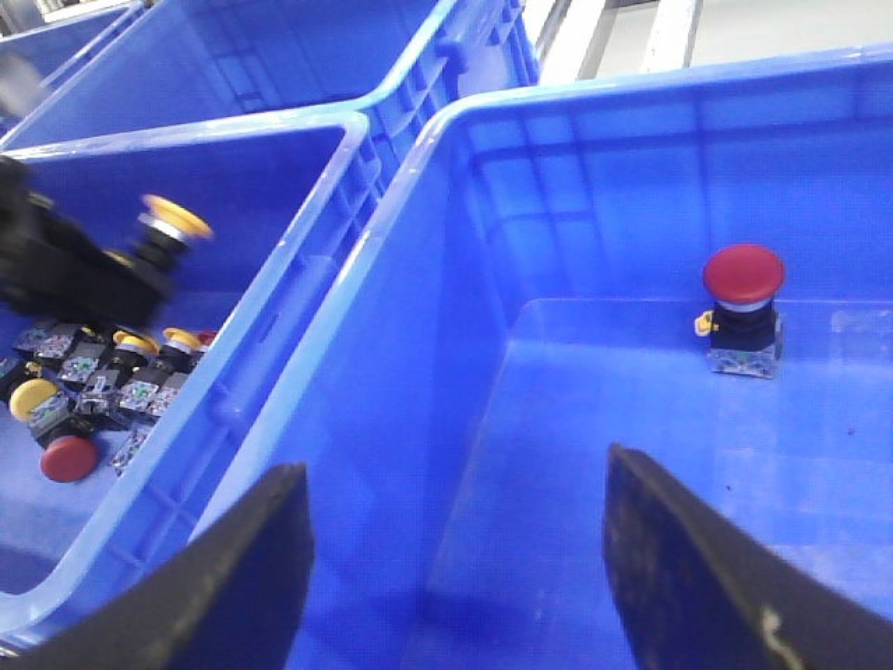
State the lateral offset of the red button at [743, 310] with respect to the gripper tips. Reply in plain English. Roughly 14.6 centimetres right for the red button at [743, 310].
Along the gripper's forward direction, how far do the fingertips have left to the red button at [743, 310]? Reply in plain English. Approximately 21.9 centimetres.
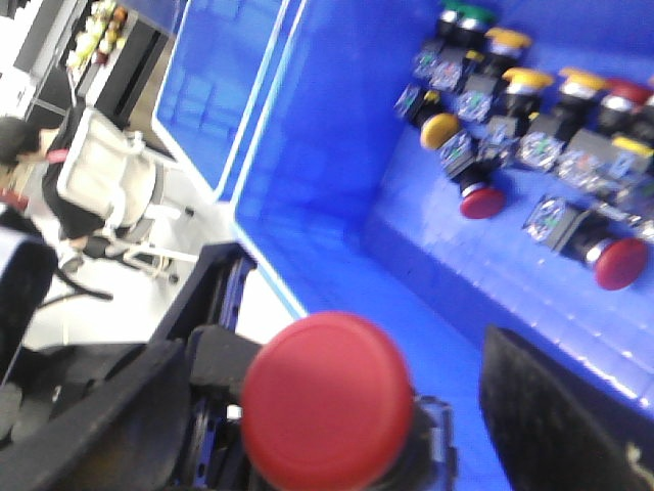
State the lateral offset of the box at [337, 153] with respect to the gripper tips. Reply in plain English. Roughly 1.2 centimetres right for the box at [337, 153].
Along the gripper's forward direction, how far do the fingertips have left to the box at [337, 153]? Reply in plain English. Approximately 41.9 centimetres.
